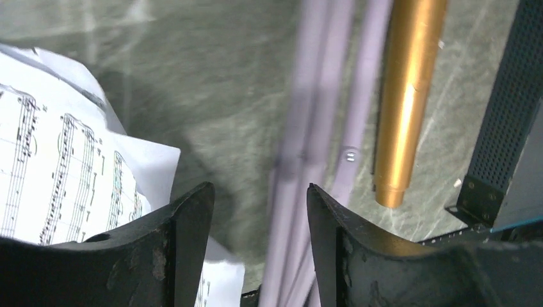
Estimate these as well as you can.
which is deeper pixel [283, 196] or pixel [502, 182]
pixel [502, 182]
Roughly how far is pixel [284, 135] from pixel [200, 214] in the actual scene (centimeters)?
6.8
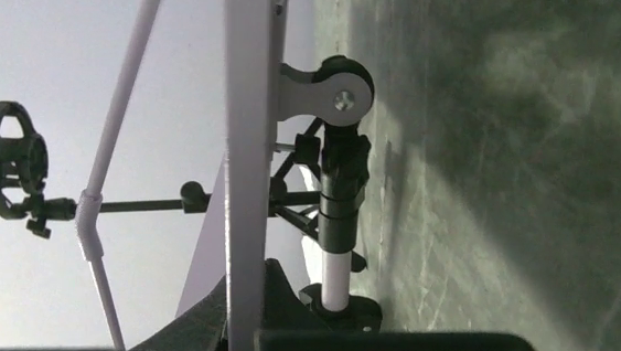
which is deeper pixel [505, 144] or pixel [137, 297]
pixel [137, 297]
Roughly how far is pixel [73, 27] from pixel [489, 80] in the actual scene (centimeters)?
77.3
